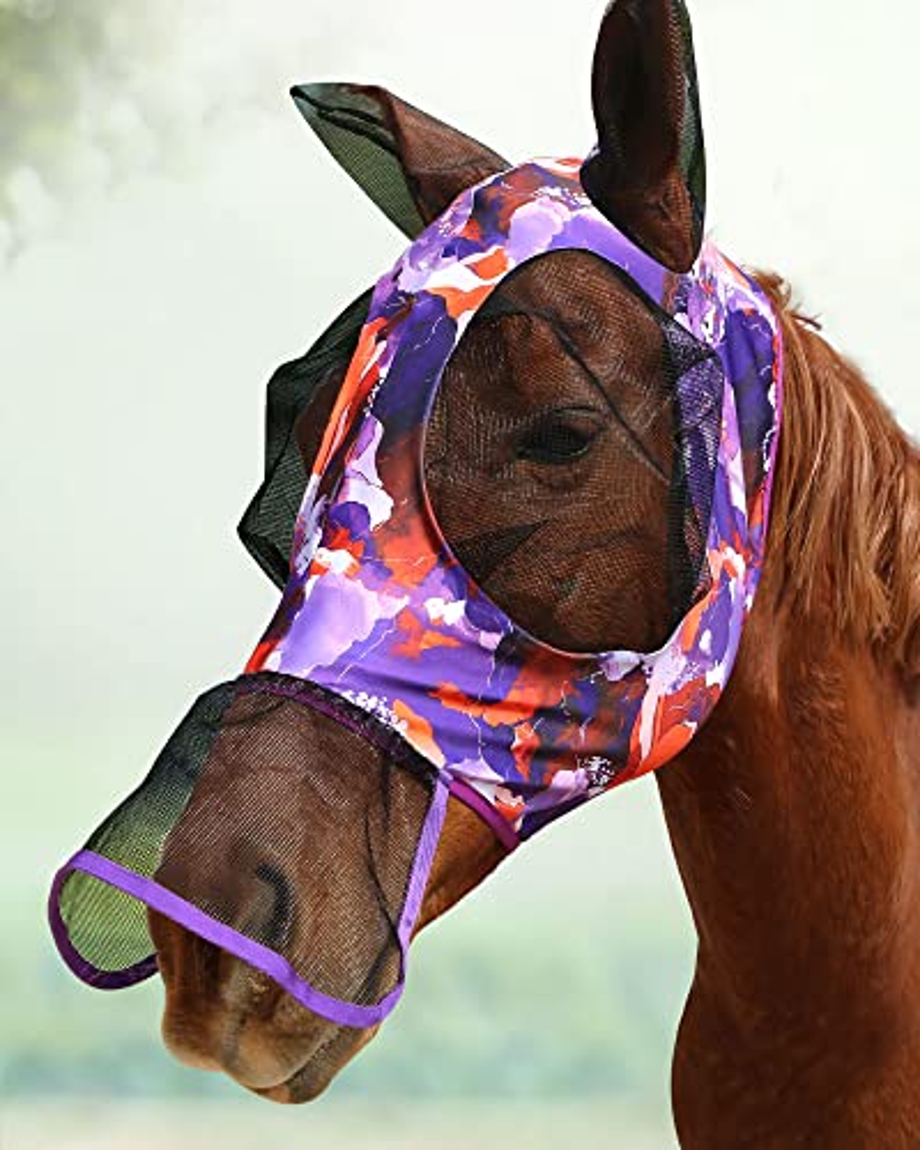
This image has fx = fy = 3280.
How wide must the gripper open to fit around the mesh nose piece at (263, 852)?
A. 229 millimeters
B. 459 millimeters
A. 229 millimeters
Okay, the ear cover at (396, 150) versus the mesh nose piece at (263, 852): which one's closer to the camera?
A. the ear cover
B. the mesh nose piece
B. the mesh nose piece
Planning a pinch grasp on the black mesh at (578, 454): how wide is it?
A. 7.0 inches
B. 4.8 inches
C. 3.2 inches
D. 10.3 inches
A. 7.0 inches
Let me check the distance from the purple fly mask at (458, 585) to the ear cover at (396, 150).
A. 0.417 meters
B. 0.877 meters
A. 0.417 meters
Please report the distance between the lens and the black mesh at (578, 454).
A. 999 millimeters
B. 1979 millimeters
B. 1979 millimeters
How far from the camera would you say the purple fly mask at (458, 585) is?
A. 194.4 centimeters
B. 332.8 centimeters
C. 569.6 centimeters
A. 194.4 centimeters
